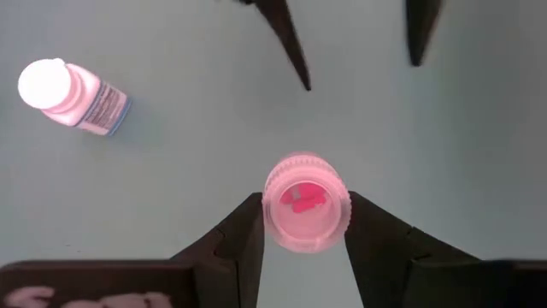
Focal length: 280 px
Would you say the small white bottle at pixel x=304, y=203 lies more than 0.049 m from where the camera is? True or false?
True
